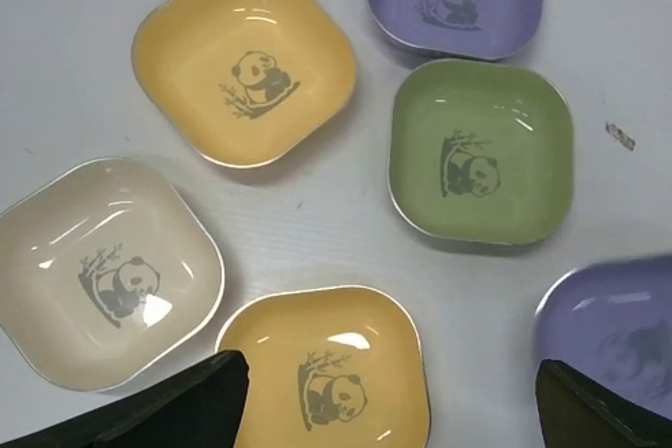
- Please report the distance between the fingertips and the yellow plate at (244, 62).
[a] 37 cm
[b] 78 cm
- a
- Please report the distance between the fingertips and the lilac dish at (467, 14).
[a] 59 cm
[b] 28 cm
[c] 41 cm
- c
- Please report the distance between the fingertips and the cream plate at (101, 273).
[a] 67 cm
[b] 47 cm
[c] 33 cm
- c
- Please report the distance between the fingertips and the green dish at (482, 158).
[a] 33 cm
[b] 17 cm
[c] 64 cm
- a
